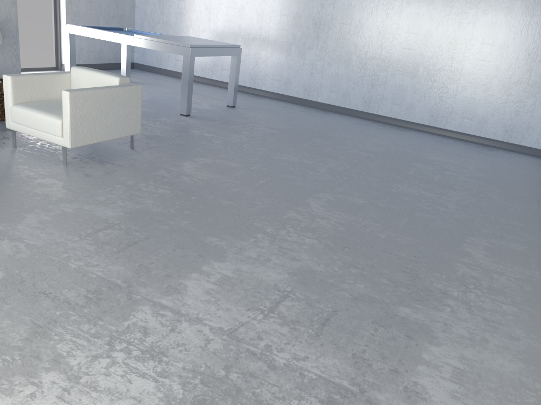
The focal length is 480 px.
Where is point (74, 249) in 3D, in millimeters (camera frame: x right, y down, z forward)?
(-1067, 256, 2640)

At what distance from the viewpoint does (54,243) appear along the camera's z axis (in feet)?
8.75

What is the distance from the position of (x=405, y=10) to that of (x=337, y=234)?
15.4 ft

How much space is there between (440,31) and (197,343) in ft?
19.7

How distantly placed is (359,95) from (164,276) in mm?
5557

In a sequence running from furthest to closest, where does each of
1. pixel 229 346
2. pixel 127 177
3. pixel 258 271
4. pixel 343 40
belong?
pixel 343 40
pixel 127 177
pixel 258 271
pixel 229 346

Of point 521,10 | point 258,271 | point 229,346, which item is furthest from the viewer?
point 521,10

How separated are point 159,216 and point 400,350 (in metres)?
1.74

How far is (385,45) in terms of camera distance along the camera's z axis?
696 cm

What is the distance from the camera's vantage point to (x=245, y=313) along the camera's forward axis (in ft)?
7.51

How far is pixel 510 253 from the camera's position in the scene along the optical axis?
11.0 feet

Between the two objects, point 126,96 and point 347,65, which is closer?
point 126,96

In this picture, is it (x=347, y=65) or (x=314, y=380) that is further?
(x=347, y=65)

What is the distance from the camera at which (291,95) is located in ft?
25.7

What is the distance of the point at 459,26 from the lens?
21.2ft

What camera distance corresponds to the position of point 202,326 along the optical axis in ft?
7.08

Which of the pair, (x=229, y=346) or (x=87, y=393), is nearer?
(x=87, y=393)

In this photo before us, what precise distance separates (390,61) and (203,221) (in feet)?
16.0

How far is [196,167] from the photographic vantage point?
13.8ft

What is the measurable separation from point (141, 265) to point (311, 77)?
5.69 meters

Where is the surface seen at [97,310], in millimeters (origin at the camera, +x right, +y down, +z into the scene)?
(-771, 483, 2169)

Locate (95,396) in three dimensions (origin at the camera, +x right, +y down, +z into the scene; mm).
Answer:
(-617, 684, 1713)

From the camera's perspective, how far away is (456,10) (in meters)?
6.42
